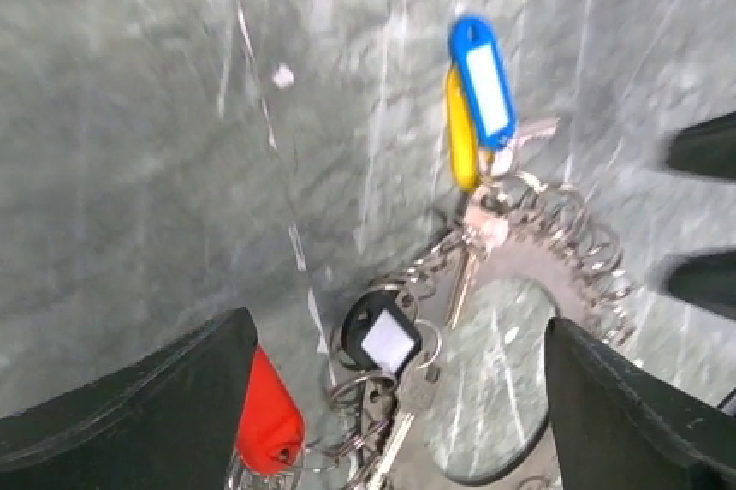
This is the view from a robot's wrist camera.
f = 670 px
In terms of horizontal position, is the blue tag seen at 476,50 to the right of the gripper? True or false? true
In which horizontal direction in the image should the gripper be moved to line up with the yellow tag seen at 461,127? right
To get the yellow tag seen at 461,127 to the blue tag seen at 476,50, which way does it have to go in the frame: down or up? up
